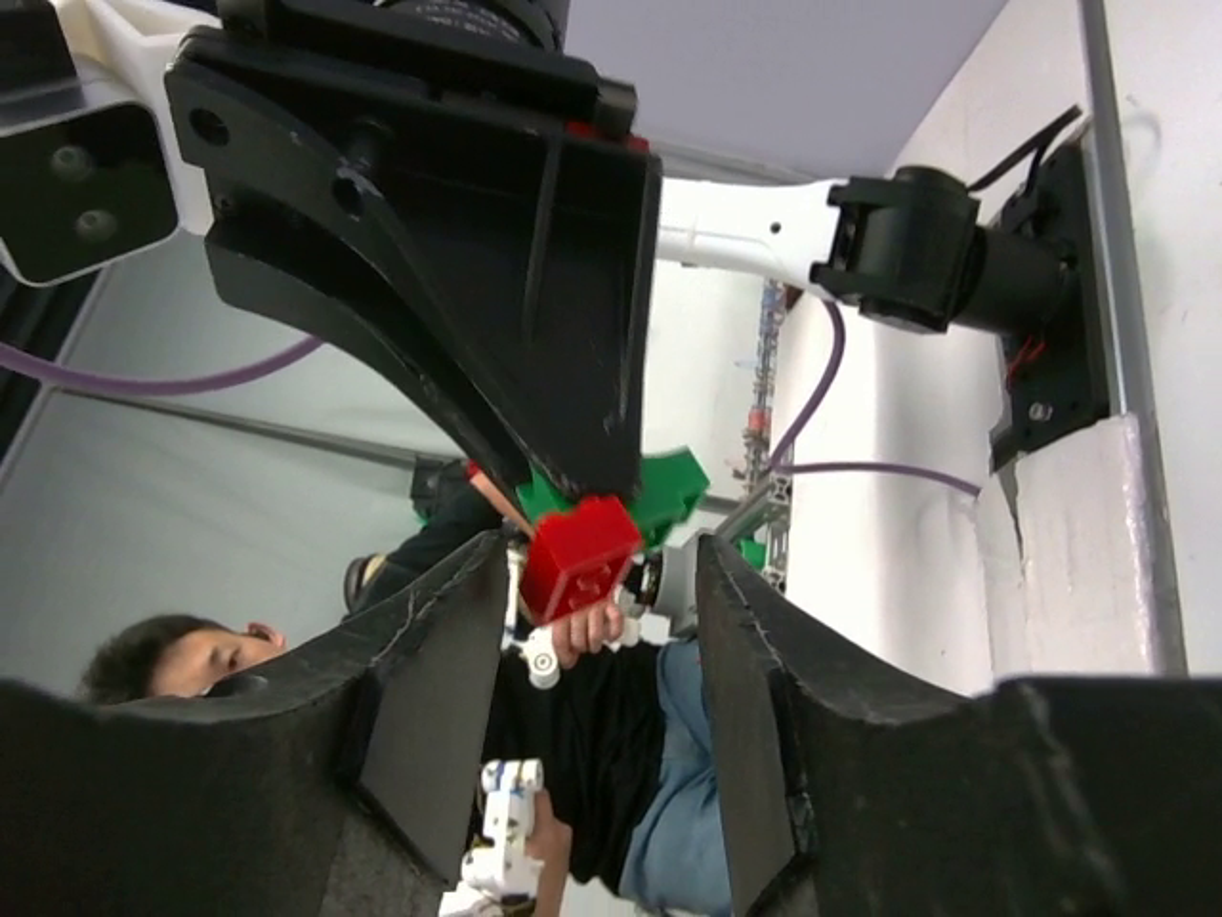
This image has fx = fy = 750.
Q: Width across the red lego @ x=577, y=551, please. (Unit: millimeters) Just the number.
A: 24
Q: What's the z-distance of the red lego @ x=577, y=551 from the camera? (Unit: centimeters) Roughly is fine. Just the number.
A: 12
